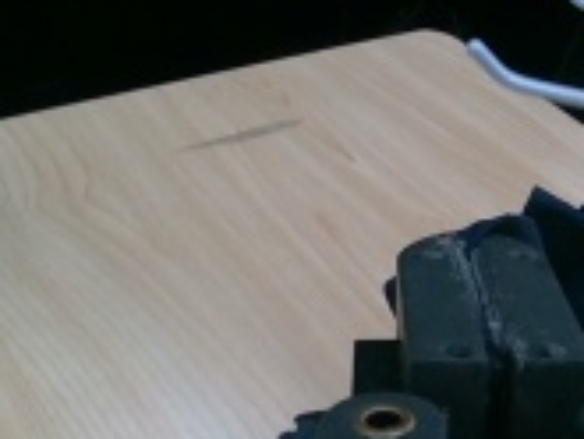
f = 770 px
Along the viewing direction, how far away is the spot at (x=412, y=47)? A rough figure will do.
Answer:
25 inches
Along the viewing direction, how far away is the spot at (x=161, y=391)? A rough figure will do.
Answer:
14 inches
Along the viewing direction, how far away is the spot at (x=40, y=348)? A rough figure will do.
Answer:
14 inches
